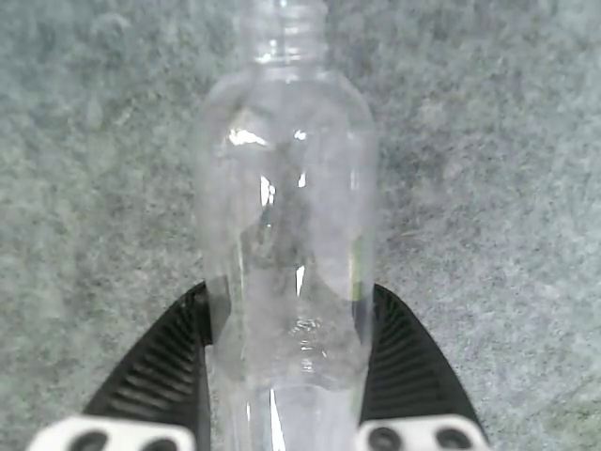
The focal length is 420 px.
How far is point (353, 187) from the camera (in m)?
0.127
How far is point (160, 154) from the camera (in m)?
0.120
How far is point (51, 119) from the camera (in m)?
0.113
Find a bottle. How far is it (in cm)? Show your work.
Position in the image: (285, 149)
Endpoints: (197, 225), (374, 225)
Apparent size = 374 − 197 = 177 px
Actual size ≈ 5.4 cm
Distance = focal length × actual size ÷ apparent size = 420 × 5.4 ÷ 177 = 12.8 cm
